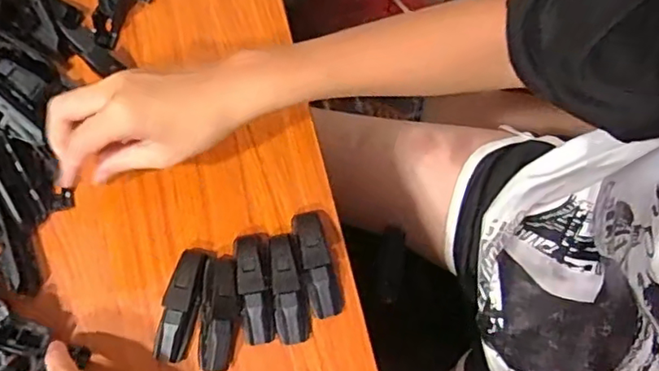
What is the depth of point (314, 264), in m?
0.385
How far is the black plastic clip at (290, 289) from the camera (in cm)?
39.0
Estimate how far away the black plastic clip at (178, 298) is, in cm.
38.2
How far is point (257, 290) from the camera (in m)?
0.377
